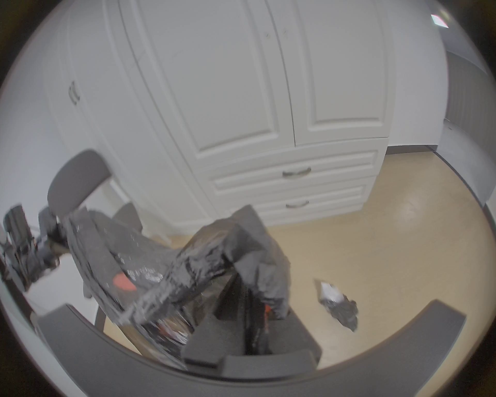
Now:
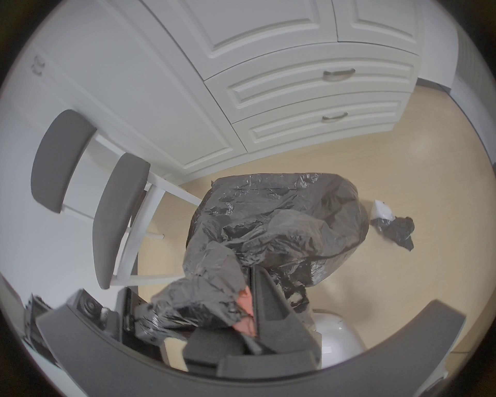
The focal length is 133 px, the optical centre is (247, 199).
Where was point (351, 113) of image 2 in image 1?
[313, 201]
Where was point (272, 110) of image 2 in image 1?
[243, 198]
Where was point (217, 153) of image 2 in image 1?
[200, 220]
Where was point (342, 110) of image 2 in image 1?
[303, 199]
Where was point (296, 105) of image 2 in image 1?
[262, 196]
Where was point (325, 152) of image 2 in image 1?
[291, 232]
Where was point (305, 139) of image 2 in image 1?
[274, 219]
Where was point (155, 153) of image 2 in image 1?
[152, 207]
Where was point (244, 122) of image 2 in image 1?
[221, 204]
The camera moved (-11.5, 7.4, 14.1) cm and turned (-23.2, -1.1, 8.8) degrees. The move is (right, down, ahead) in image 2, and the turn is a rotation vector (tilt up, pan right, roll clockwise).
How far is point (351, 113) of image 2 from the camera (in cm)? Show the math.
Same point in image 1: (313, 201)
Lens distortion: too large to triangulate
Depth ≈ 39.4 cm
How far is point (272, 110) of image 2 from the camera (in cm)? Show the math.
Same point in image 1: (243, 198)
Lens distortion: too large to triangulate
Depth ≈ 41.4 cm
